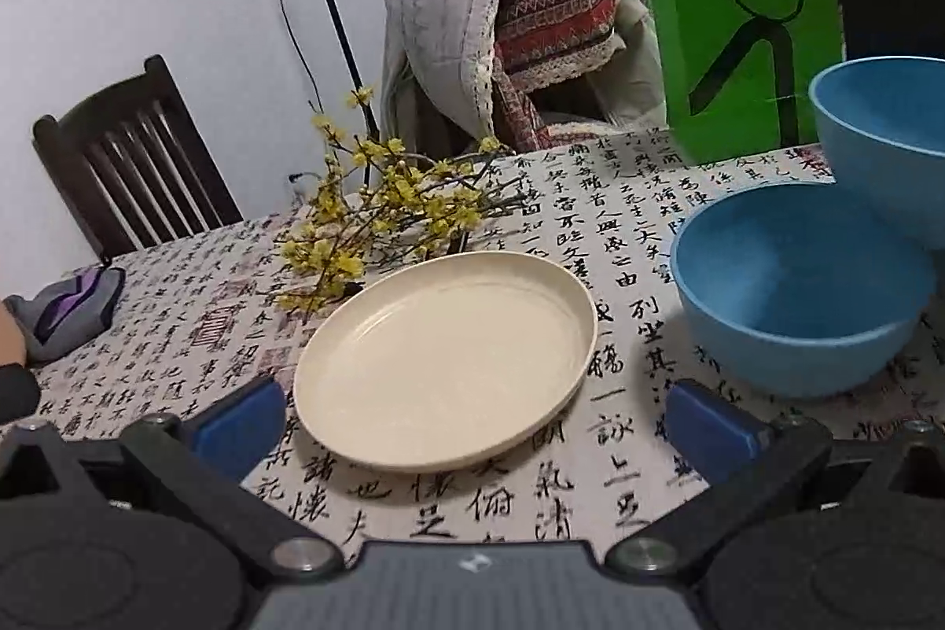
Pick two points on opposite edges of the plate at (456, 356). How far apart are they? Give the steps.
Real size ≈ 19.8 cm
Edges: (300, 419), (594, 306)
Size in the image = √((594 − 300)² + (419 − 306)²) = 315 px
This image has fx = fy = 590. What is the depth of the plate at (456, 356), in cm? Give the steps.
Depth = focal length × real size ÷ size in the image = 590 × 19.8 ÷ 315 = 37.1 cm
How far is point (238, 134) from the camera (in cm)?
145.9
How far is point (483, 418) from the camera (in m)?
0.341
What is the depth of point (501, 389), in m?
0.358
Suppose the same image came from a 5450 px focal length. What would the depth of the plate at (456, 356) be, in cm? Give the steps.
Depth = focal length × real size ÷ size in the image = 5450 × 19.8 ÷ 315 = 342.6 cm
